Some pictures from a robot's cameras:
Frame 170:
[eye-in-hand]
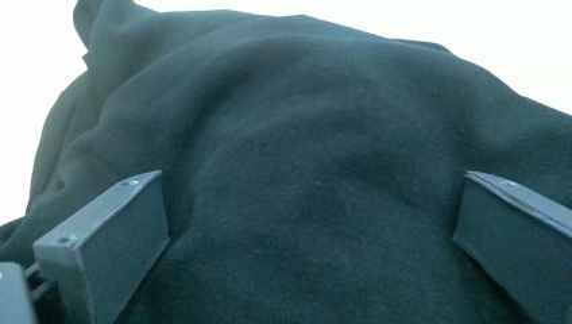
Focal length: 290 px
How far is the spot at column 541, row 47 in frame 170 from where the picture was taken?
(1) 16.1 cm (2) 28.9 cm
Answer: 1
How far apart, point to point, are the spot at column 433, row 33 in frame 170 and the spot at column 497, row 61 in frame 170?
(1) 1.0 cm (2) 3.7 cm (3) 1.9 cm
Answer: 2
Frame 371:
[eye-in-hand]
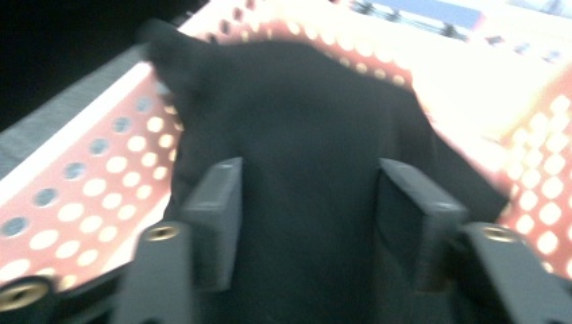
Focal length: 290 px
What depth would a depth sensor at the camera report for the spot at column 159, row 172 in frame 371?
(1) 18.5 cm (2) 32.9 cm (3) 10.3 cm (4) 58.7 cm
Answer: 1
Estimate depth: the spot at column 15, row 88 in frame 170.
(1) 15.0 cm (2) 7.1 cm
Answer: 1
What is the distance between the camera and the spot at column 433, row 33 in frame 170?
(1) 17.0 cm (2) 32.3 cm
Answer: 1
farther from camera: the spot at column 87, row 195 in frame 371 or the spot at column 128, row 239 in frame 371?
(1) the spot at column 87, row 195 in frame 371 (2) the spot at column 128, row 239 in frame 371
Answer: 2
